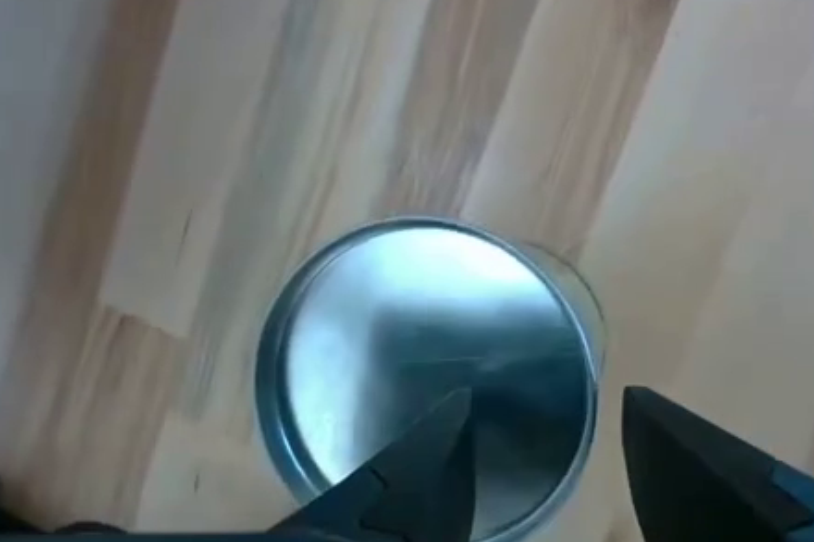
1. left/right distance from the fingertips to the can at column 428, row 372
About 2.3 centimetres left, I think.
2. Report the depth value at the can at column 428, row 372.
Its depth is about 12.1 centimetres.
